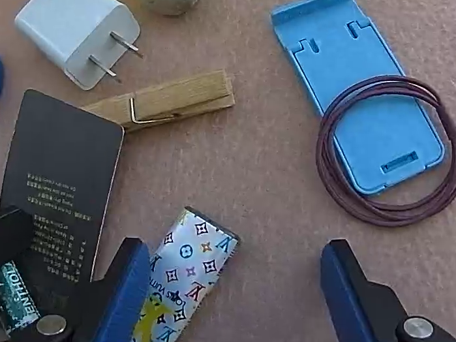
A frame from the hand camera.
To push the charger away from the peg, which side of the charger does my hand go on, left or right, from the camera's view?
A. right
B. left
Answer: A
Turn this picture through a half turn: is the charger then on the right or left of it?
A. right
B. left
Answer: A
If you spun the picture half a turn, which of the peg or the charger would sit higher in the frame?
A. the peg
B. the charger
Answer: A
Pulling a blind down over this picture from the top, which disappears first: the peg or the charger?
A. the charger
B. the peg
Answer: A
